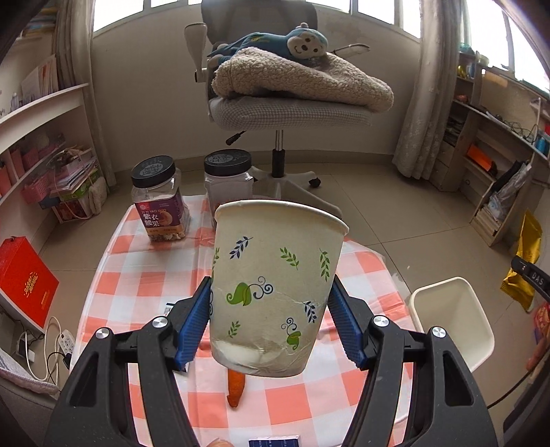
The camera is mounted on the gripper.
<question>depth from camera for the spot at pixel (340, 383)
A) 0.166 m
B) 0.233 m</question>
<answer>B</answer>
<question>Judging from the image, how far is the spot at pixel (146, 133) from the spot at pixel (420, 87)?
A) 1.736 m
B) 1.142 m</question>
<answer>A</answer>
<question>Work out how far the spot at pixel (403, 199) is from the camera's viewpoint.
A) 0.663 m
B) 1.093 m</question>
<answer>B</answer>
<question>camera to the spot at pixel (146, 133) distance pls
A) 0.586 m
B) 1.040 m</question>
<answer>B</answer>
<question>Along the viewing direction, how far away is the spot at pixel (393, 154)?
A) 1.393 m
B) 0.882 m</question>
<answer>A</answer>
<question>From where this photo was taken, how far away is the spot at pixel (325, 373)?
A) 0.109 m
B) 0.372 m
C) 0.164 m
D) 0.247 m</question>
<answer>D</answer>
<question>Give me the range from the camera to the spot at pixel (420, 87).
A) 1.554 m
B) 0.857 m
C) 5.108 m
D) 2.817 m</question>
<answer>B</answer>
